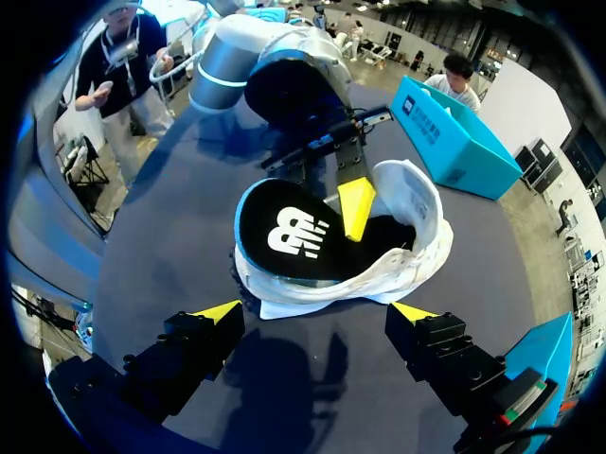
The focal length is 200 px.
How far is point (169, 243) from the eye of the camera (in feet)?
0.742

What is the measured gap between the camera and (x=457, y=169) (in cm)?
33.6

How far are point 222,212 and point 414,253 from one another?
24.9 cm

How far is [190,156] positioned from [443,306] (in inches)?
20.21

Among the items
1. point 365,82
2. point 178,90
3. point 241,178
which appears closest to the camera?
point 241,178

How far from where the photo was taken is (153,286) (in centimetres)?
19.3

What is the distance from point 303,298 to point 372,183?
0.108m

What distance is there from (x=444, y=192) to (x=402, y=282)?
296mm

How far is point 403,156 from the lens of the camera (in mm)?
407

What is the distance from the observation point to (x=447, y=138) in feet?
1.064

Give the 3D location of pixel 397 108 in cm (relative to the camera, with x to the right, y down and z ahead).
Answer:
(25.7, -39.4, 50.4)

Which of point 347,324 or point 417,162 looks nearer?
point 347,324

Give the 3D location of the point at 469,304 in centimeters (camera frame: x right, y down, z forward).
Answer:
(26.3, 12.3, 25.1)

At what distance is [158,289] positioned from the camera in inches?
7.59

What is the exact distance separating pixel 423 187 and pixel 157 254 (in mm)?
318

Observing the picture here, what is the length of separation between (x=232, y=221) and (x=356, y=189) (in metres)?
0.184

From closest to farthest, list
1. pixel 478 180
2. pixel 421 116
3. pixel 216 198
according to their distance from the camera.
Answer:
1. pixel 216 198
2. pixel 478 180
3. pixel 421 116

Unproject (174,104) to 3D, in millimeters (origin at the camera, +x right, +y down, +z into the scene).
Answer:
(-2004, -1818, 1844)

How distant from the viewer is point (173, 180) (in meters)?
0.279

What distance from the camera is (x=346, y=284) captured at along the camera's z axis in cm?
14.9

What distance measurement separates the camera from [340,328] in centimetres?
21.4

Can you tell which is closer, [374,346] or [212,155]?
[374,346]

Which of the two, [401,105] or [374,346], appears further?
[401,105]
